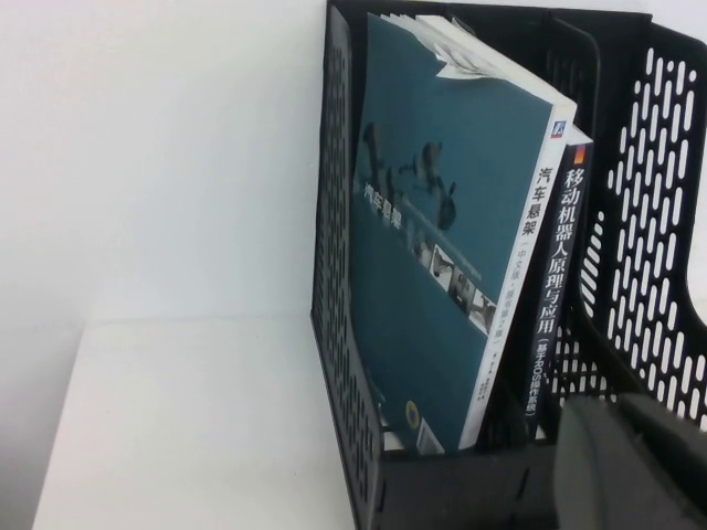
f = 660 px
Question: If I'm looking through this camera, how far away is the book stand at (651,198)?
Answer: Roughly 20.7 inches

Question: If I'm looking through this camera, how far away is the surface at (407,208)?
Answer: Roughly 17.8 inches

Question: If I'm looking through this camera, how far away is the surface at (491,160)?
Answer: Roughly 13.7 inches

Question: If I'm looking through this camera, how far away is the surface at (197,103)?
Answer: Roughly 20.1 inches

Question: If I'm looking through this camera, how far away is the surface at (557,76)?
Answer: Roughly 19.8 inches

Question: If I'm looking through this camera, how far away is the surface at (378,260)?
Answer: Roughly 20.0 inches

